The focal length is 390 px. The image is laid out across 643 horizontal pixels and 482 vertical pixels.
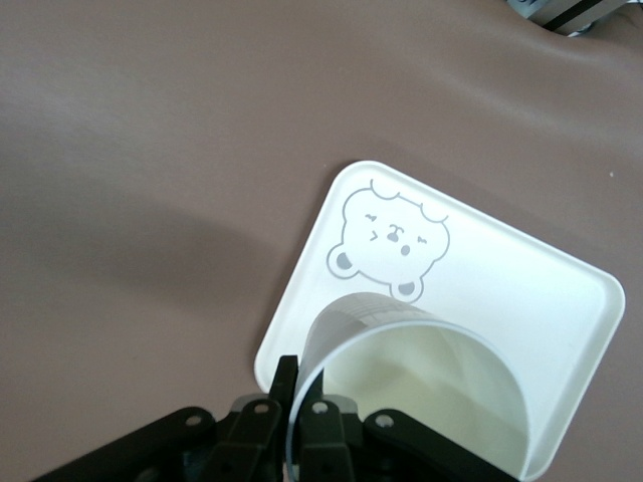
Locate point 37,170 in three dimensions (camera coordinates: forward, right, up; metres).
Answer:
(0.304, -0.226, 0.059)

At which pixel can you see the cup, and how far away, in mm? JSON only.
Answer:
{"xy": [422, 392], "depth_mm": 189}

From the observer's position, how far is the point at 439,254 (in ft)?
1.15

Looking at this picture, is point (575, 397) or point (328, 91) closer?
point (328, 91)

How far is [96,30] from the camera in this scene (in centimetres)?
30.0

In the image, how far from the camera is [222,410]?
34.2 centimetres

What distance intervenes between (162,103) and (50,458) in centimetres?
31.1

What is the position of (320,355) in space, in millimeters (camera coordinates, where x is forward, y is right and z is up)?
(132, -1, -38)

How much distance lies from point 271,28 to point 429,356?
0.921 feet

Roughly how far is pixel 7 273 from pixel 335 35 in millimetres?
329

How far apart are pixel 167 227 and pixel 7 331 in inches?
6.02

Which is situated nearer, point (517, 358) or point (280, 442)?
point (280, 442)

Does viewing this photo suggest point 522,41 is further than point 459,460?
Yes

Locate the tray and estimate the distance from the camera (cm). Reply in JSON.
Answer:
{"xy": [491, 271], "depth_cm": 36.0}

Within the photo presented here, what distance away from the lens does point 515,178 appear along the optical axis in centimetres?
35.6

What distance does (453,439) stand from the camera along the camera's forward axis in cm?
16.4

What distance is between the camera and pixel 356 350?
0.20 meters

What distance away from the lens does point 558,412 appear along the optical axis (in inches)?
15.14

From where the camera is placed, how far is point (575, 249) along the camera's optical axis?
371 mm
